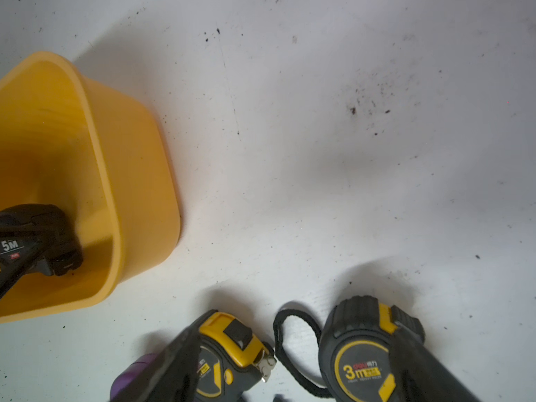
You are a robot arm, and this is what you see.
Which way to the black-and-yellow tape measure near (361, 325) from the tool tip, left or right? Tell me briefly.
Confirmed: right.
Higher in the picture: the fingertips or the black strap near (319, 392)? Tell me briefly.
The fingertips are higher in the picture.
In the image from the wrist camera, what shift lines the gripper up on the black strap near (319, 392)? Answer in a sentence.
The offset is 0.021 meters right and 0.108 meters down.
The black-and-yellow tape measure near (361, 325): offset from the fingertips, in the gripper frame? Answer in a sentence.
In the end effector's own frame, reaching the black-and-yellow tape measure near (361, 325) takes a move of 0.039 meters right, 0.026 meters down and 0.028 meters forward.
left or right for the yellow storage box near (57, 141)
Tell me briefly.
Left.
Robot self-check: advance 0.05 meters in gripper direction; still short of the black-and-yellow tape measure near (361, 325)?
nope
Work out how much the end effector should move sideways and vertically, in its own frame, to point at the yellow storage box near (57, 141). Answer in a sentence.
To line the gripper up with the yellow storage box near (57, 141) in its own frame, it should move 0.246 meters left and 0.037 meters up.
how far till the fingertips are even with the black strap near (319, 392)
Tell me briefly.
Close to 0.038 meters.
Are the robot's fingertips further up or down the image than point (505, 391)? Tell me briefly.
In the image, the robot's fingertips appear further up.
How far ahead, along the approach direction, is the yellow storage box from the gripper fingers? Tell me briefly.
Close to 0.182 meters.
